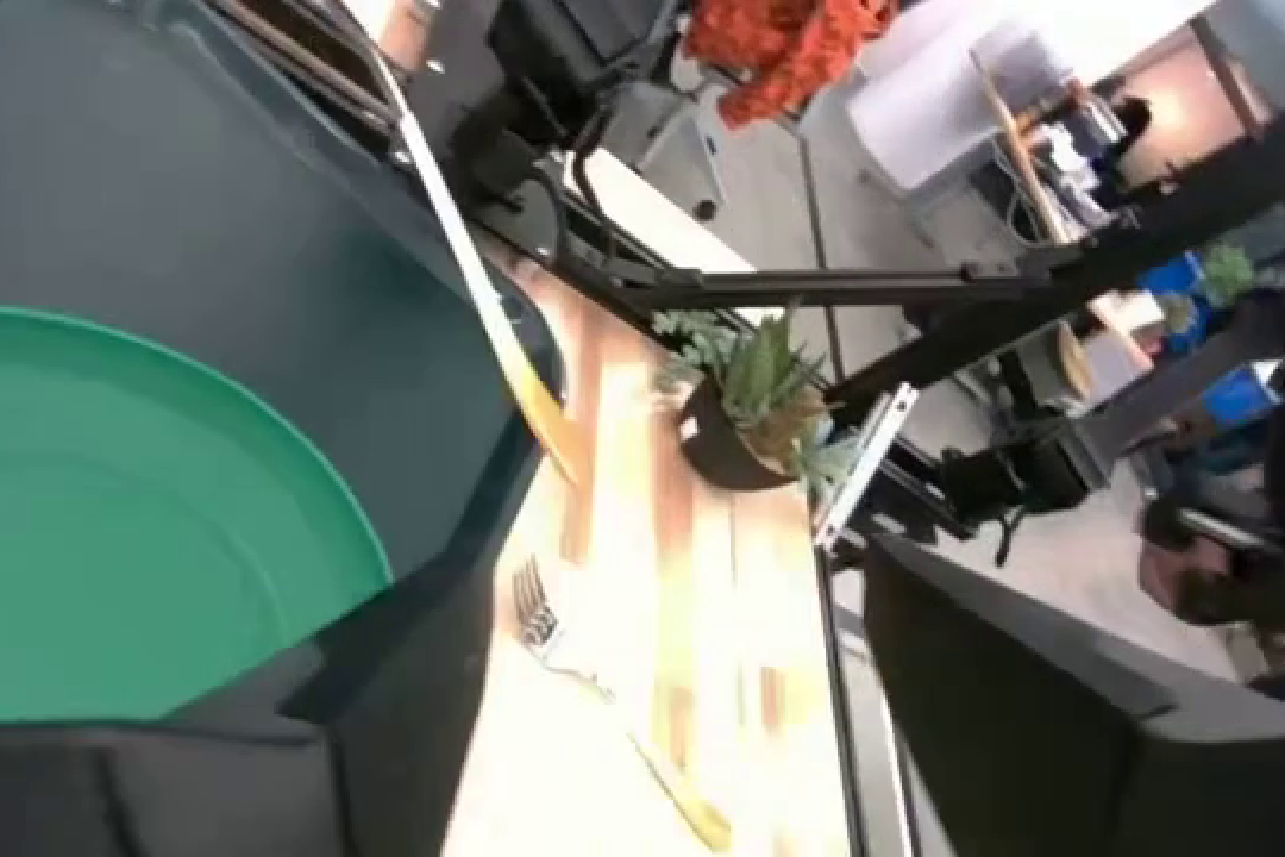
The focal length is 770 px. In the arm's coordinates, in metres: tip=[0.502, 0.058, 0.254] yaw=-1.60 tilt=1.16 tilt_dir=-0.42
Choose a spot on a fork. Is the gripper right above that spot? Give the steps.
Fork: at (541, 629)
Where the gripper would land: (165, 836)
Error right in the image ≈ 0.155 m
Error up in the image ≈ 0.121 m
Image right, in the arm's axes = (cos(yaw), sin(yaw)) = (cos(-1.60), sin(-1.60)) = (-0.029, -1.000)
Image up, in the arm's axes = (-sin(yaw), cos(yaw)) = (1.000, -0.029)
Move = error right * image right + error up * image up = 0.155 * (-0.029, -1.000) + 0.121 * (1.000, -0.029) = (0.117, -0.159) m
Goal = tip + move = (0.502, 0.058) + (0.117, -0.159) = (0.619, -0.101) m
Distance to move = sqrt(0.117^2 + (-0.159)^2) = 0.197 m
Lined up (within 0.02 m)? 0.197 >= 0.02, so no
